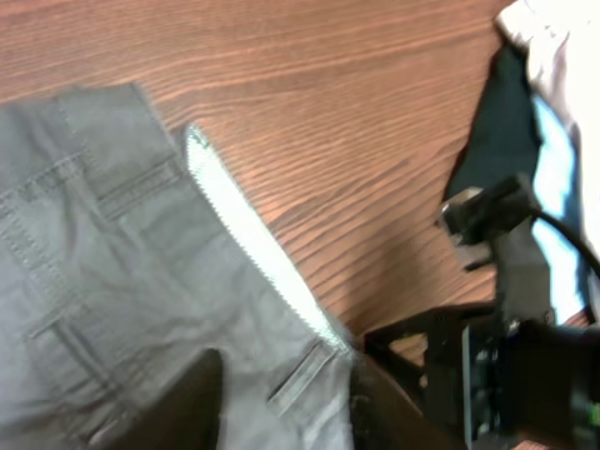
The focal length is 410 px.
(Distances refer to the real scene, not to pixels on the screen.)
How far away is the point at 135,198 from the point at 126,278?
4.9cm

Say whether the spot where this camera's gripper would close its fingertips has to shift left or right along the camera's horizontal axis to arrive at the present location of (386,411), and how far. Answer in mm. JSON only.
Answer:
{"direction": "right", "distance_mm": 18}

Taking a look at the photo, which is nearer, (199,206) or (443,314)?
(443,314)

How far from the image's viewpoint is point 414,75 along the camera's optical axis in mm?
355

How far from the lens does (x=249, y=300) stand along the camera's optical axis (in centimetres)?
26.0

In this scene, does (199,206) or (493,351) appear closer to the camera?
(493,351)

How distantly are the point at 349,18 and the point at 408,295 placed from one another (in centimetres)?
23.3

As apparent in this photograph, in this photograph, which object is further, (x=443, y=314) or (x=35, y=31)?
(x=35, y=31)

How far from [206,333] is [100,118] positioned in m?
0.150

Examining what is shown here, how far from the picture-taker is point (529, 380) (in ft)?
0.586

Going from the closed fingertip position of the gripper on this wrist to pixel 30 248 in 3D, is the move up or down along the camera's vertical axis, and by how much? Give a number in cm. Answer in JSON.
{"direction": "up", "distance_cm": 2.1}

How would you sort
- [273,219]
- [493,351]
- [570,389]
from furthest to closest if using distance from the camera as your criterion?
[273,219] > [493,351] > [570,389]

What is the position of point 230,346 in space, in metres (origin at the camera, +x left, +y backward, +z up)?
(0.043, -0.248, -0.075)

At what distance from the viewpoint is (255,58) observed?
0.302 meters

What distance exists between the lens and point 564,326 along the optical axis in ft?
0.608

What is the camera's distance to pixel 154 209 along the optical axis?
0.818 ft

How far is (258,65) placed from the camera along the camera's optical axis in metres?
0.302

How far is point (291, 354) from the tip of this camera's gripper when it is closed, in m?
0.170

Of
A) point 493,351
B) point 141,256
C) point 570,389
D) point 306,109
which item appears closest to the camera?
point 570,389

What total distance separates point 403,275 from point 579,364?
0.524 ft

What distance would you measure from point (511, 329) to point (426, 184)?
0.172m

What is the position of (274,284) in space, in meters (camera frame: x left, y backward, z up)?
(0.017, -0.269, -0.039)

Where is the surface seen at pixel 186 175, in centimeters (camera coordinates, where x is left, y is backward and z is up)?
(7.4, -26.3, 3.2)

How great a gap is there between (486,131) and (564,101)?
0.217 feet

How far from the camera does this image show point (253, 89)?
0.977ft

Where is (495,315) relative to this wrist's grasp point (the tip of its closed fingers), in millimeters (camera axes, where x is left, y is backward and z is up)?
(-96, -99, -9)

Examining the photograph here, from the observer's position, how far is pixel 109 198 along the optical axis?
239 millimetres
